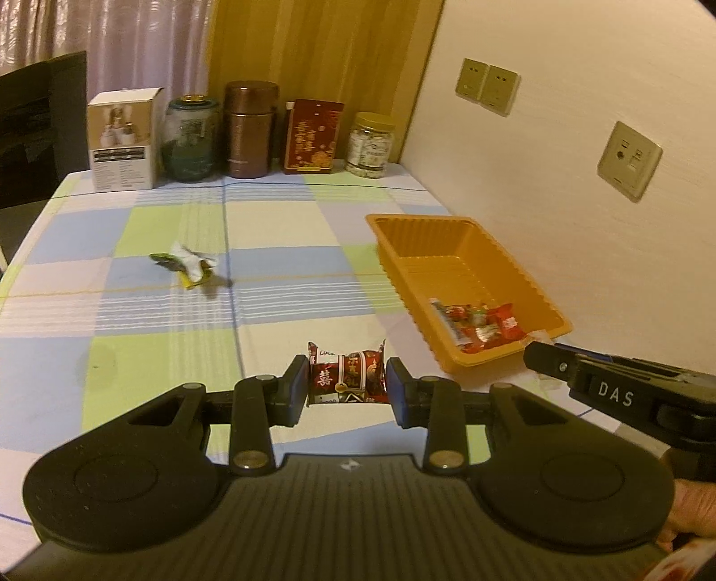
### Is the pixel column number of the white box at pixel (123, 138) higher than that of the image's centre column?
no

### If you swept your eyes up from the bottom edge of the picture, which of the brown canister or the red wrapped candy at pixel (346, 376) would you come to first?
the red wrapped candy

